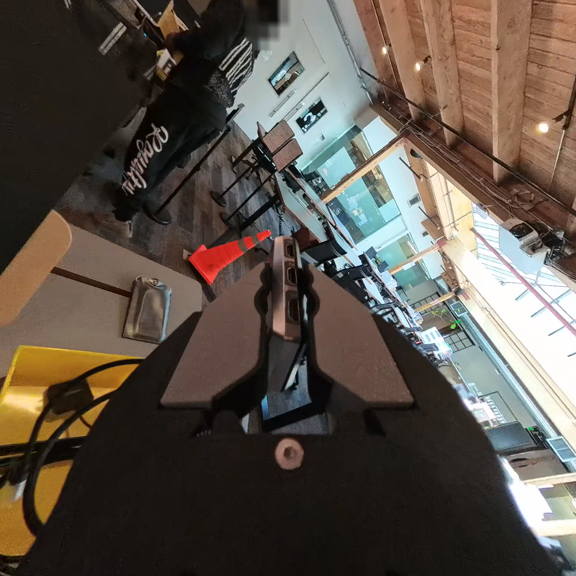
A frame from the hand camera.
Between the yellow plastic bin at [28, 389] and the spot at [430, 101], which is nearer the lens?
the yellow plastic bin at [28, 389]
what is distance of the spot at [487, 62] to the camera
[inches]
115.5 inches
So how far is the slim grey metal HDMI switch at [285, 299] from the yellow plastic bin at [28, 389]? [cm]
61.4 centimeters
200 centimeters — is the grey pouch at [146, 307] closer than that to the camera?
yes
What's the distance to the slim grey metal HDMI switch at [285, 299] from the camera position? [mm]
116 millimeters
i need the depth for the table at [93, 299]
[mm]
623 millimeters
